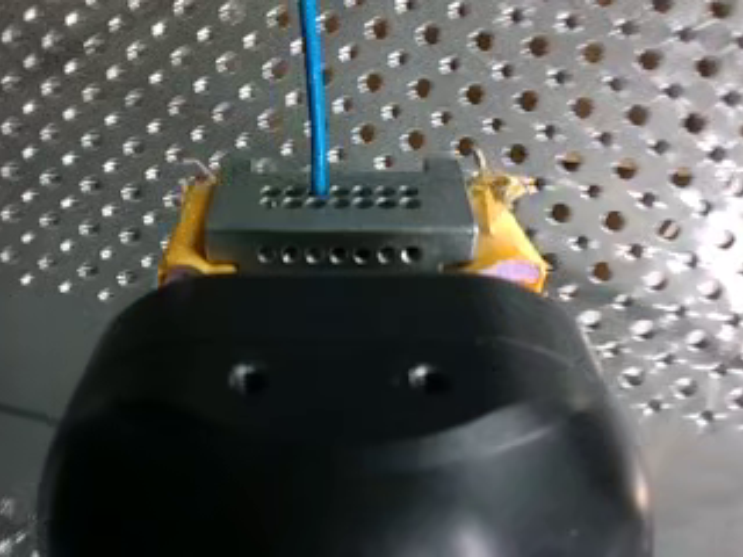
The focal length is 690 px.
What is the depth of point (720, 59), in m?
0.250
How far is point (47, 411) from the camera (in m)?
0.346
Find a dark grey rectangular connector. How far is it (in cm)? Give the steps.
Position in the image: (393, 221)
Edge pixels: (207, 214), (472, 214)
Apparent size = 472 - 207 = 265 px
True size ≈ 4.7 cm
Depth = focal length × true size / apparent size = 690 × 4.7 / 265 = 12.2 cm
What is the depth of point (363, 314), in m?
0.086
